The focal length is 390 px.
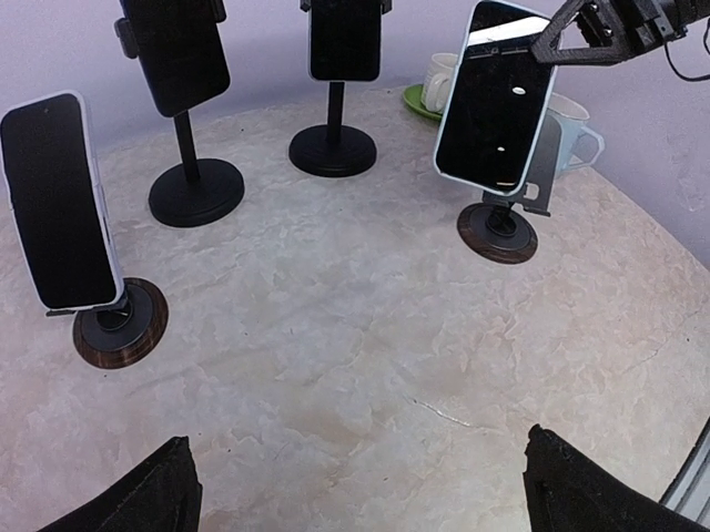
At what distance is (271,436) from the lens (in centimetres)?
25.1

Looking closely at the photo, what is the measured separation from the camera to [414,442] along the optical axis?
25.5 cm

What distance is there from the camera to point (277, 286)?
0.342 metres

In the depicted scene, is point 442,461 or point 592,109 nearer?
point 442,461

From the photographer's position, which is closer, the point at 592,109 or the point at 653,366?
the point at 653,366

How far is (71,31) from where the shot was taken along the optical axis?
1.192ft

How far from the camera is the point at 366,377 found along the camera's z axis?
0.289 meters

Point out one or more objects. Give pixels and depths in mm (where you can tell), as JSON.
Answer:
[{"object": "white cup", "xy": [442, 80]}, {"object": "green saucer", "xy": [416, 102], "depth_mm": 611}]

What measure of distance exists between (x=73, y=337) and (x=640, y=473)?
0.496 metres

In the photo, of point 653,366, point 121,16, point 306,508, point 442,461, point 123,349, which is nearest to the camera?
point 306,508

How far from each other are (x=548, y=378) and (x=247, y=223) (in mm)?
324

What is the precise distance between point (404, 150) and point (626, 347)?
1.218 ft

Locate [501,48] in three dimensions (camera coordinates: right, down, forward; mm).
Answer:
(109, -164, 249)

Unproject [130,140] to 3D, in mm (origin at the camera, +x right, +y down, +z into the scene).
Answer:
(-355, -198, 524)

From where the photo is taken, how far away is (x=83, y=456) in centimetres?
21.6

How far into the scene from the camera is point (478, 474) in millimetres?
240

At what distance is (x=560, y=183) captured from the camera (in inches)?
19.92

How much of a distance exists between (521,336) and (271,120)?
45.7 centimetres
